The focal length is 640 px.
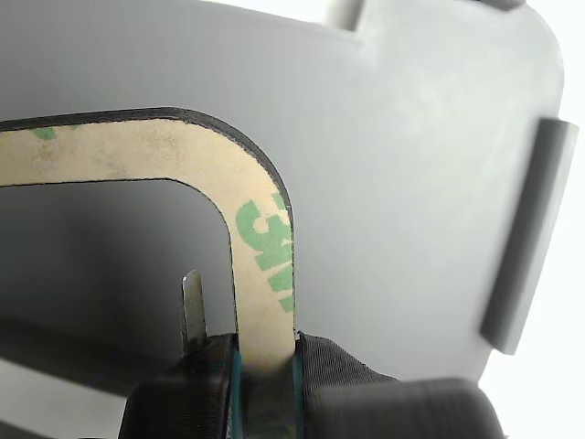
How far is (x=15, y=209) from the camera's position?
0.730ft

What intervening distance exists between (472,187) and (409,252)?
34 mm

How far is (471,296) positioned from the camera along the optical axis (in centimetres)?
23.5

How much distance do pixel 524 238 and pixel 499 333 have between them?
0.037 metres

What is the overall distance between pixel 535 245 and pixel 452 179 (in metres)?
0.040

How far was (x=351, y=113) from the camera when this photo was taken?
0.222 meters

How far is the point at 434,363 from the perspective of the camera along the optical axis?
23.9cm

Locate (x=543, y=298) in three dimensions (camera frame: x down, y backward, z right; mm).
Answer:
(28, -254, 104)

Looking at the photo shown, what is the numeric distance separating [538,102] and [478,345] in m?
0.098

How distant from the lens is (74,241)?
0.226 m

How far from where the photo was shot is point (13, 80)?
0.697ft

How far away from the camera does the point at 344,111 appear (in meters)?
0.222

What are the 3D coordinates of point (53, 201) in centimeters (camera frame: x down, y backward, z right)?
(-1.2, -22.3, -9.5)

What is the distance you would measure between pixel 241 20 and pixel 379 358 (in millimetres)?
137

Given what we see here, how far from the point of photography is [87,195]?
0.732 feet

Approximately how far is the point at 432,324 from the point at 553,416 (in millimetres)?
91

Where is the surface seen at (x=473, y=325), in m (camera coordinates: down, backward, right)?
(0.036, -0.237, 0.066)

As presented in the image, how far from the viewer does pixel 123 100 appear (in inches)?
8.56
